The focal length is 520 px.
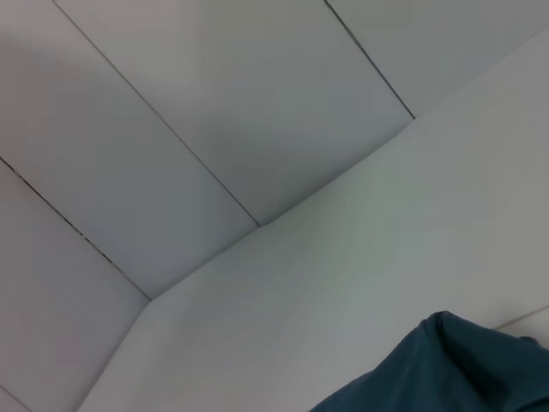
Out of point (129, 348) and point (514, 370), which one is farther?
point (129, 348)

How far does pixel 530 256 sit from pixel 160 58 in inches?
29.35

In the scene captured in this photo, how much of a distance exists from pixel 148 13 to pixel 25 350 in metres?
0.673

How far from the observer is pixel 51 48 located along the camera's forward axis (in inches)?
39.50

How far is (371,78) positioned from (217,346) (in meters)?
0.510

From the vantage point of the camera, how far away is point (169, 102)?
3.295 ft

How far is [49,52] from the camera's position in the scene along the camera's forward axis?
100.9 cm

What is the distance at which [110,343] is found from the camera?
115.1cm

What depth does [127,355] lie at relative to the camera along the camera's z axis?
106.9 cm

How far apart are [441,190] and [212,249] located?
63.0 centimetres

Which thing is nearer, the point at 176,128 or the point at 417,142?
the point at 417,142

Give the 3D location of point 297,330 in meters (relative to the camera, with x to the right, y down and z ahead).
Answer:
(0.022, 0.149, 0.637)

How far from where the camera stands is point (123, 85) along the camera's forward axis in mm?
1009

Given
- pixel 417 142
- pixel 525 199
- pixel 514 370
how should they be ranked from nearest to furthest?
pixel 514 370
pixel 525 199
pixel 417 142

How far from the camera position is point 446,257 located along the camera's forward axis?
527 mm

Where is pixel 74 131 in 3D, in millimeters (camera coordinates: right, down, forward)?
(-426, -158, 1087)

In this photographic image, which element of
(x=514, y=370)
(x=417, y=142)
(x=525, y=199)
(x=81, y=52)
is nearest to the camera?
(x=514, y=370)

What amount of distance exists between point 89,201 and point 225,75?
1.487 ft

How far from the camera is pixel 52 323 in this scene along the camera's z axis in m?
1.076

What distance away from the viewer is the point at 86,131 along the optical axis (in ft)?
3.545

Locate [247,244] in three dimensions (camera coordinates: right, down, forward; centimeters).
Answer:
(-6.6, 7.5, 107.1)

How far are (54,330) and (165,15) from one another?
0.659m

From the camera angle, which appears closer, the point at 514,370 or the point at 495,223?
the point at 514,370
